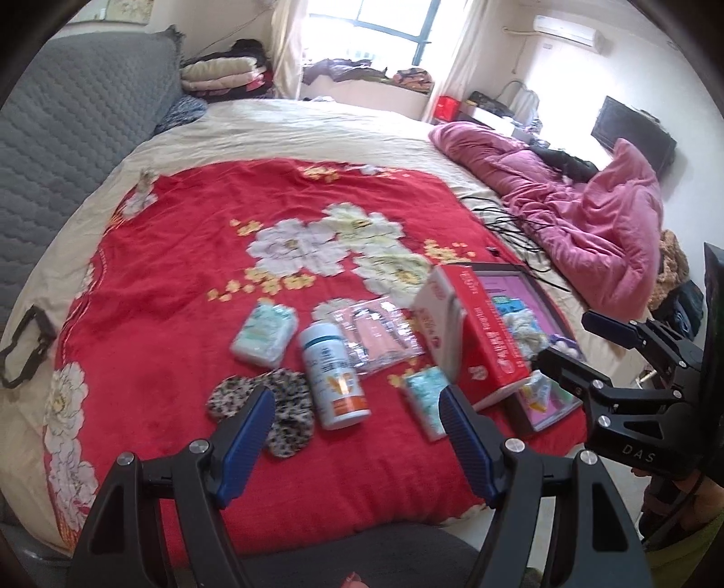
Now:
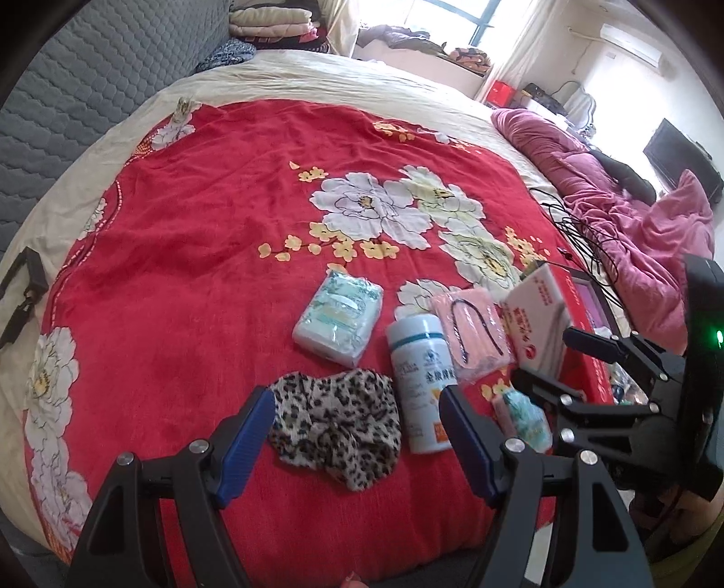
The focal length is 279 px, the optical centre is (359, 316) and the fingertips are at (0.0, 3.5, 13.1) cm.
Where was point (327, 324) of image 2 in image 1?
[253, 340]
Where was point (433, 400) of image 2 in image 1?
[328, 385]
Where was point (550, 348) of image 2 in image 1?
[450, 336]
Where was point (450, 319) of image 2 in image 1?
[350, 325]
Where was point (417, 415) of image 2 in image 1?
[320, 397]
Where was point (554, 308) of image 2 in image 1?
[446, 301]
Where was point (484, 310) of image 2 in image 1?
[387, 314]
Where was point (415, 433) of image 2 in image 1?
[321, 411]
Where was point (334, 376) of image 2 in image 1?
[260, 375]
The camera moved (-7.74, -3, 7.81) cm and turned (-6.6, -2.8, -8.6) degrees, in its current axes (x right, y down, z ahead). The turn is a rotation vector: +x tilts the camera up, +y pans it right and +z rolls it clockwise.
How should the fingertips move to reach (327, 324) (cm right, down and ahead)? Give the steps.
In image 1: (253, 340)
Lens distortion: too large to triangulate
Estimated depth: about 21.8 cm
Right of the camera = (x - centre x) * depth / focal length = (327 - 359) * 21.8 / 279 = -2.5 cm
Down from the camera = (y - centre y) * depth / focal length = (324 - 316) * 21.8 / 279 = 0.6 cm
From the fingertips = (right, down, depth) - fingertips = (-2.5, 0.6, 21.8) - (0.0, 3.5, 13.1) = (-2.5, -2.9, 8.7) cm
If I closed now, would that point be between the fingertips? no
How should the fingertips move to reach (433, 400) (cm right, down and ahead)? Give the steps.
In image 1: (328, 385)
Lens distortion: small
Corrected for the turn = (328, 385) rotated by (6.6, 2.8, 8.6) degrees = (335, 347)
Parallax in x = 335 - 433 = -98 px
Pixels from centre = 335 - 359 = -24 px
Depth = (focal length * move right - pixels from centre * move ahead) / parallax = (279 * (-7.74) - (-24) * 7.81) / (-98) = (-2159.46 - (-187.44)) / (-98) = -1972.02 / (-98) = 20.1 cm
Right of the camera: about 5.7 cm
Down from the camera: about 6.5 cm
From the fingertips = (right, down, depth) - fingertips = (5.7, 6.5, 20.1) - (0.0, 3.5, 13.1) = (5.7, 3.0, 7.0) cm
If I closed now, would that point be between the fingertips? no
